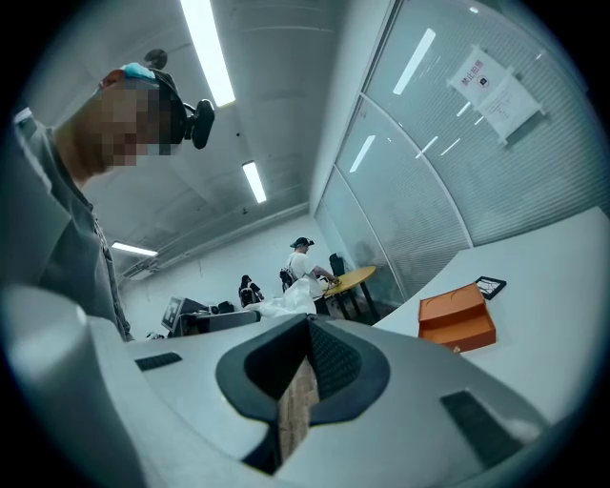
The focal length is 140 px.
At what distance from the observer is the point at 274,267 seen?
12.752 ft

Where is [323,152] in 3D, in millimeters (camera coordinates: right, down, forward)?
(279, -1452, 2100)

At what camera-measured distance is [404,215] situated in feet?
4.096

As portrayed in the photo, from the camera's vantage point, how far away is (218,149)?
7.264 feet

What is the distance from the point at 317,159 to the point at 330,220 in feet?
4.287

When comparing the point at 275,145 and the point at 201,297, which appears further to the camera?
the point at 201,297

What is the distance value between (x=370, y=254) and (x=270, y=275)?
270.2 centimetres

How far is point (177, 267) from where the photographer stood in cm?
369.4

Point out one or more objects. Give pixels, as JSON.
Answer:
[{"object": "orange box", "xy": [457, 319]}]

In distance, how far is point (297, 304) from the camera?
18.8 cm

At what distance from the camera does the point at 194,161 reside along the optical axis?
2161 mm

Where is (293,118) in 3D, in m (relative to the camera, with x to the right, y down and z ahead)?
(-0.246, -2.300, 2.200)

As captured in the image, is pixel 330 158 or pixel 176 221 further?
pixel 176 221

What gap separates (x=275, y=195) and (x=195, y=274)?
3364 millimetres

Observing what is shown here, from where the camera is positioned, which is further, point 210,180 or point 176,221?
point 176,221

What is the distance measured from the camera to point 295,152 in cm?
305.3

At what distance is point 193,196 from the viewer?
2.917 m

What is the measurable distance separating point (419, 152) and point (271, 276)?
3871 millimetres
